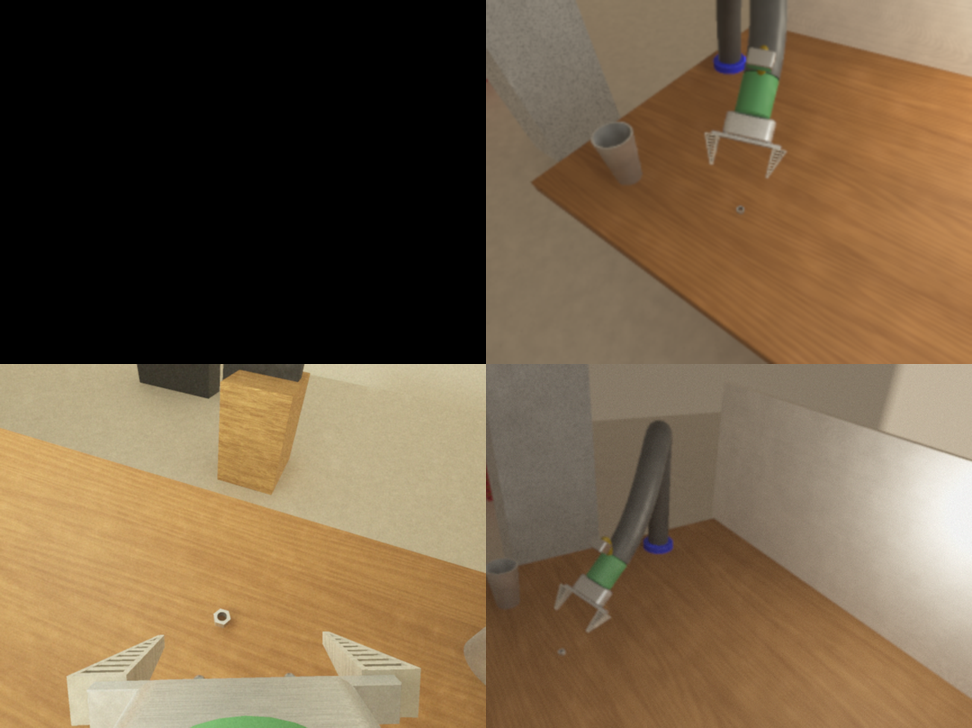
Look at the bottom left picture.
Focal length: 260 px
How far is point (307, 594) to the nut at (221, 613)?
0.09 meters

Compare point (337, 465) with point (307, 594): which one is closer to the camera?
point (307, 594)

Say the depth of the nut at (221, 613).
0.22 meters

Tell me the distance from the viewpoint to point (225, 383).
1.32 meters

So how far away from us is point (27, 421) in this picture?
2.03 meters

